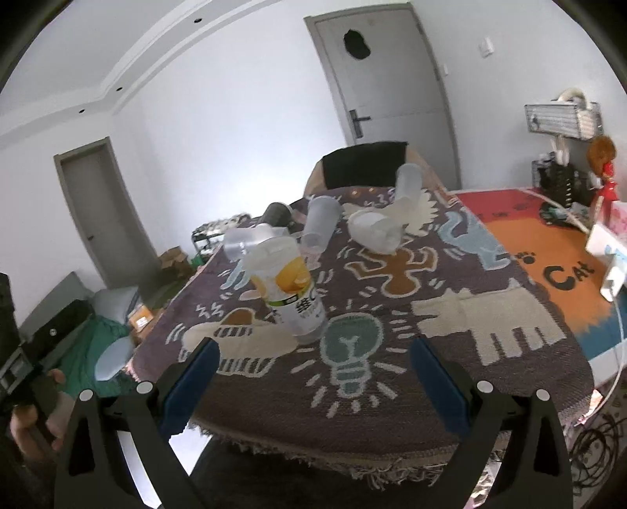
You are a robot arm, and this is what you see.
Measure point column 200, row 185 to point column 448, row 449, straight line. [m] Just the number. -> 2.6
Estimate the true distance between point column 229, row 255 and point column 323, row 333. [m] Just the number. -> 0.4
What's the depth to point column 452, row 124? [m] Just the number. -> 1.4
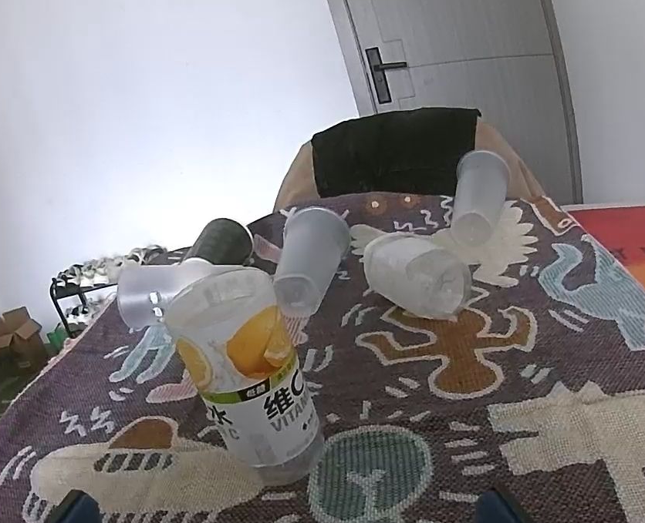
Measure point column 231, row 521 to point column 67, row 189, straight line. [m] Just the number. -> 2.4
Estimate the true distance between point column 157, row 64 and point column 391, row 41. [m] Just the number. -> 1.0
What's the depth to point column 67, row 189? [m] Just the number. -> 2.2
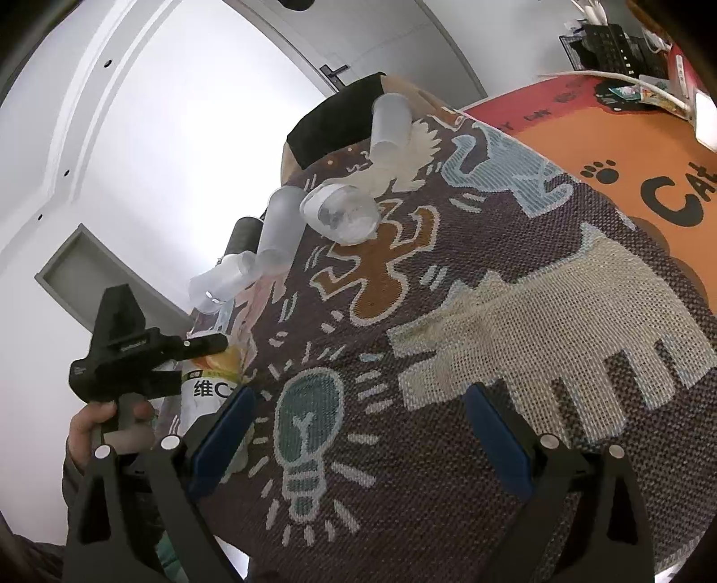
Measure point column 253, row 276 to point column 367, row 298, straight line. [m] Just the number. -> 0.3
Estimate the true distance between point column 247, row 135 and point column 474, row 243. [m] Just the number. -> 1.9
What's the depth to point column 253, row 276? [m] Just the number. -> 0.5
